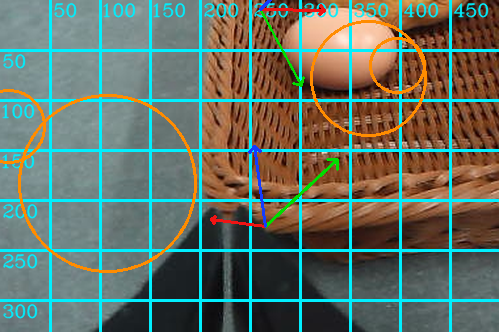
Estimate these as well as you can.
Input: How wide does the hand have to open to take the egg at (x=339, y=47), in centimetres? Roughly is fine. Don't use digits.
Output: six centimetres
